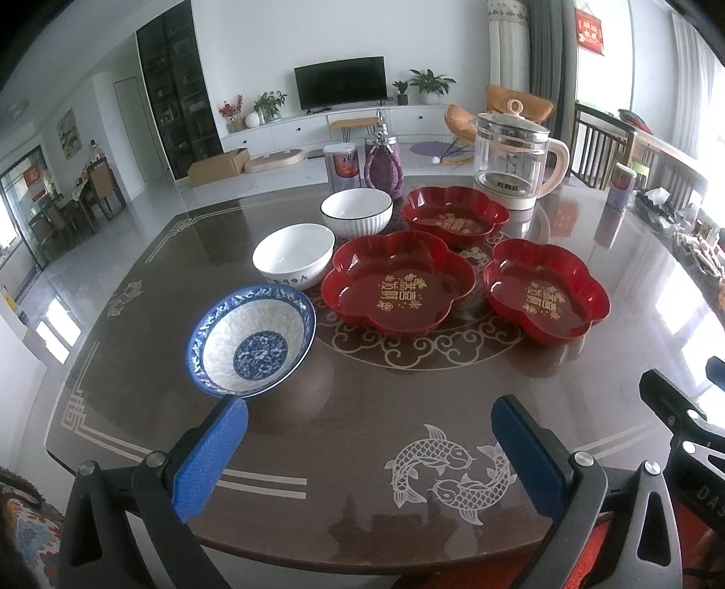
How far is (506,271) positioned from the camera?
0.366 metres

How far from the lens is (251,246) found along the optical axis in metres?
0.501

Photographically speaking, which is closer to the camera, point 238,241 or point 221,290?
point 221,290

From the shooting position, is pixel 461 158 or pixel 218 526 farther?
pixel 461 158

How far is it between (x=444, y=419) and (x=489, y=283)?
175 mm

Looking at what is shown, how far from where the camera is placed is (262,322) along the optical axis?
1.114ft

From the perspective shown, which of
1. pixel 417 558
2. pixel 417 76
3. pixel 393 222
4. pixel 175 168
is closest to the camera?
pixel 417 558

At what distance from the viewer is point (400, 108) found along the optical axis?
237.6 centimetres

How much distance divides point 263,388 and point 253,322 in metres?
0.120

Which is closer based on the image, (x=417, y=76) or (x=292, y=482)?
(x=292, y=482)

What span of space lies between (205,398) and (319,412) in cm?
14.1

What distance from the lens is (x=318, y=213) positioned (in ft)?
1.833

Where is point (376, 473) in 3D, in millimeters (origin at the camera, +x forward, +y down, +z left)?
(215, 154, -12)

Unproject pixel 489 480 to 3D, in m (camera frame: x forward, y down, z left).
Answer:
(0.195, 0.160, -0.110)

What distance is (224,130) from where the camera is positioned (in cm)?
254.4

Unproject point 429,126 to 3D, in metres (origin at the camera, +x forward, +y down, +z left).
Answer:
(2.476, -1.692, -0.654)

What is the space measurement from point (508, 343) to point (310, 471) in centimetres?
25.0

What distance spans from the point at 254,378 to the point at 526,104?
2.455m

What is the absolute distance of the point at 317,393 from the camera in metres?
0.280

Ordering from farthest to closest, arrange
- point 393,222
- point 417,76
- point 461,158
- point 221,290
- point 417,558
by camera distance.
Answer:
point 417,76, point 461,158, point 393,222, point 221,290, point 417,558

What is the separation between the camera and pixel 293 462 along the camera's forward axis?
8.97 inches

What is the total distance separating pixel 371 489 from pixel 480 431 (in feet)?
0.368

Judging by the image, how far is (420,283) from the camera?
0.371 m
